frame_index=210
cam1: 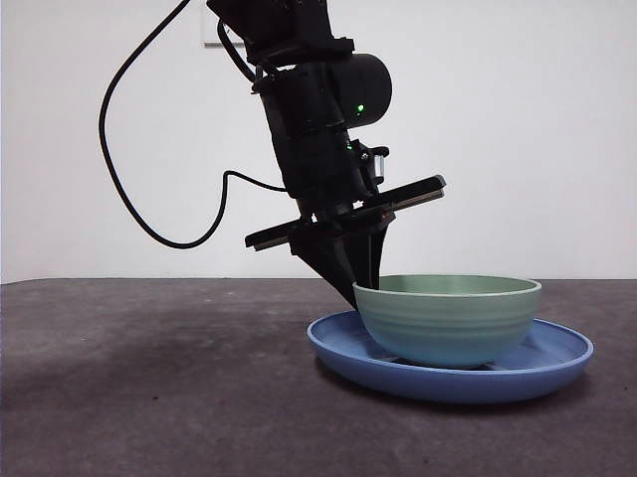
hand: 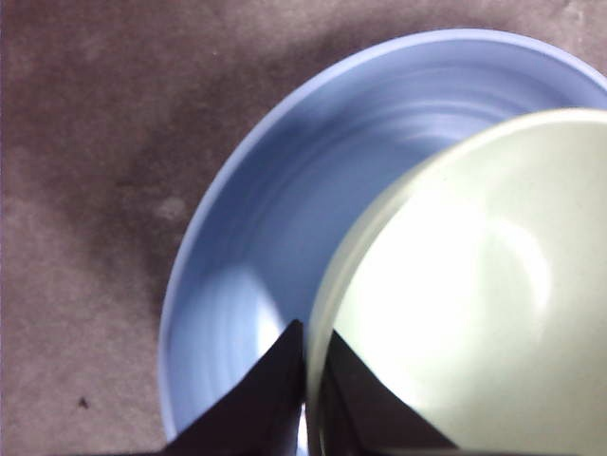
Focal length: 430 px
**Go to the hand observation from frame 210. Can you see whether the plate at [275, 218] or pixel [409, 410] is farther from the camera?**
the plate at [275, 218]

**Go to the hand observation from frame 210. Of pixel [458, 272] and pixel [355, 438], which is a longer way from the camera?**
pixel [458, 272]

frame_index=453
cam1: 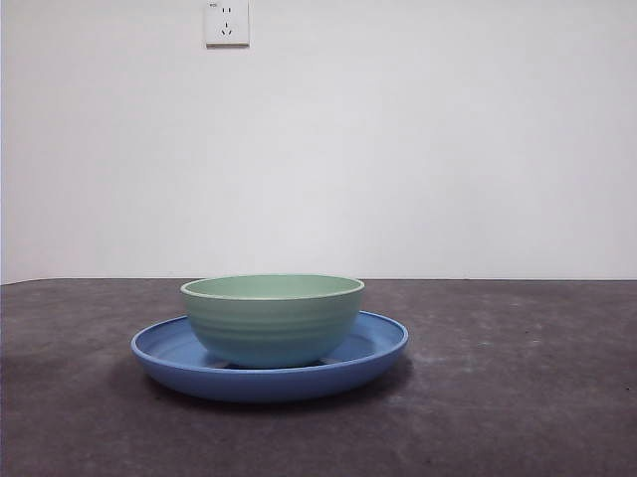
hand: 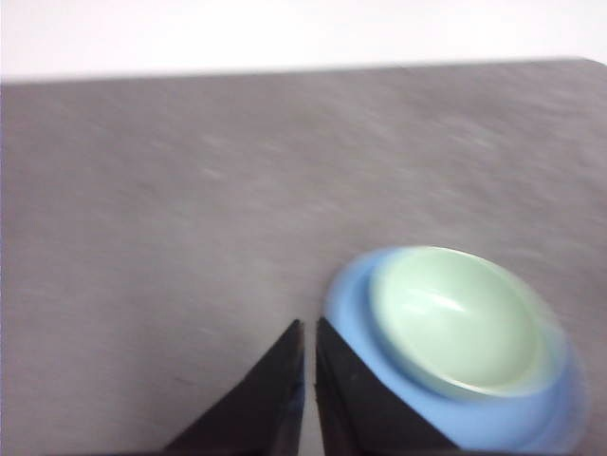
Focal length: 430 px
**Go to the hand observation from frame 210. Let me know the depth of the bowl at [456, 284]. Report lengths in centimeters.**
15.6 centimetres

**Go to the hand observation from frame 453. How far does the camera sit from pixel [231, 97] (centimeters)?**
68.8 centimetres

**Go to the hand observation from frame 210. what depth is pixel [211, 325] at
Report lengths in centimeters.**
13.7 centimetres

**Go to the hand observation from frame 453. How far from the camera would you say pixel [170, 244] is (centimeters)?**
44.3 centimetres

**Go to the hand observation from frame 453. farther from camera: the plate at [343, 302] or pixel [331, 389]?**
the plate at [343, 302]

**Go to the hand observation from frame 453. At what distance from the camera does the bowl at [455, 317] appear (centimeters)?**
41.4 centimetres

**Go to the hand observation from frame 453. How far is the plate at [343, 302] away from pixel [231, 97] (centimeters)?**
42.8 centimetres

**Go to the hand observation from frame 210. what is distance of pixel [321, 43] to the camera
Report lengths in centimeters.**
14.7 centimetres

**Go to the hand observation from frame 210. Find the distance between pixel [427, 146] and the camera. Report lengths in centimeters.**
15.6 centimetres

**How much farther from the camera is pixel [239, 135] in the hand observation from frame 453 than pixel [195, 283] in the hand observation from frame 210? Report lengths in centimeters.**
48.0 centimetres

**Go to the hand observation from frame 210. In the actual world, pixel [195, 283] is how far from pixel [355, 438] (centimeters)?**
7.8 centimetres

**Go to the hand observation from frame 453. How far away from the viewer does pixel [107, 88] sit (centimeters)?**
66.0 centimetres

